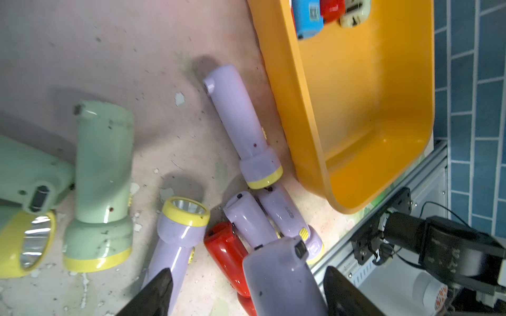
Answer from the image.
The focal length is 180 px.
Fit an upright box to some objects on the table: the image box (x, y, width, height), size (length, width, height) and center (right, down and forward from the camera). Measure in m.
- green flashlight: [63, 101, 71, 172]; [0.115, 0.041, 0.045]; [-0.121, 0.019, 0.141] m

